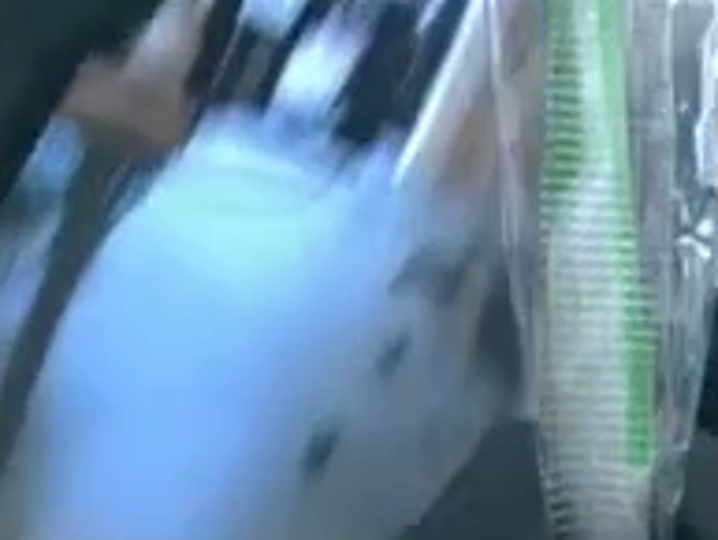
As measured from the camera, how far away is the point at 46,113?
52.0 cm

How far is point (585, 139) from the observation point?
85 millimetres

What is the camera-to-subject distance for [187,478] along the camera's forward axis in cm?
250.9

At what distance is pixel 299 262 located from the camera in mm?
3692

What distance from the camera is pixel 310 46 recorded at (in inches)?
121.82

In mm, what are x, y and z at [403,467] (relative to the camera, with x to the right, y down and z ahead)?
(113, 462, 2842)

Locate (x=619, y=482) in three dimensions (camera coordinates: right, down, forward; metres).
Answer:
(0.019, 0.016, 0.087)

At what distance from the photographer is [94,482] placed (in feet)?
7.852

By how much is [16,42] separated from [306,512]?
83.53 inches

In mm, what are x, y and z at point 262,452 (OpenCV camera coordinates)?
(-203, 400, 2694)

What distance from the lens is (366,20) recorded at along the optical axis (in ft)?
10.135

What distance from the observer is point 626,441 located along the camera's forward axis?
0.089 meters

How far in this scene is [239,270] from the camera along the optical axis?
3536 millimetres
